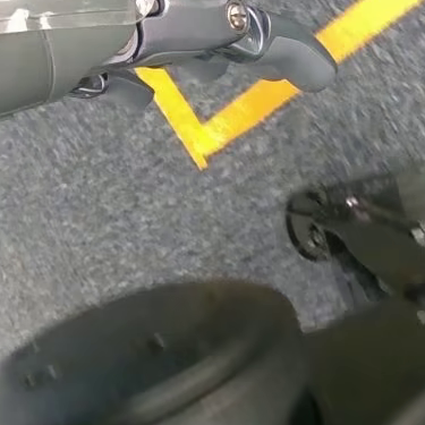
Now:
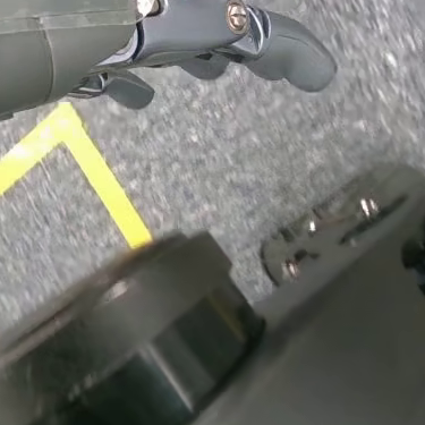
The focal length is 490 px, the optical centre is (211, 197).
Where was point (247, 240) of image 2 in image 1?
[282, 207]
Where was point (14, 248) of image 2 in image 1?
[49, 137]
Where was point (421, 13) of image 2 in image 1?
out of view
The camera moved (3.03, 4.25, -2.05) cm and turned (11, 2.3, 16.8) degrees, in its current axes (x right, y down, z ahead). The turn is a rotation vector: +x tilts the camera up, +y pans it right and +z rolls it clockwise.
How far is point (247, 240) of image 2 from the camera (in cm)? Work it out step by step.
Match in image 1: (282, 207)
Lens distortion: small
With the camera's turn undone = (282, 207) rotated by (-11, -2.3, -16.8) degrees = (277, 282)
Shift in y = 282 - 240 = 42 px
Pixels from centre = 282 - 197 = 85 px
Depth = (focal length · move down - pixels from centre · move ahead) / shift = (490 · 4.25 - 85 · (-2.05)) / 42 = (2082.5 - (-174.25)) / 42 = 2256.75 / 42 = 53.7 cm
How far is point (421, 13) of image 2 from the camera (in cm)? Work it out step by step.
Match in image 1: out of view, so can't triangulate
Depth by eye ≈ 45.7 cm
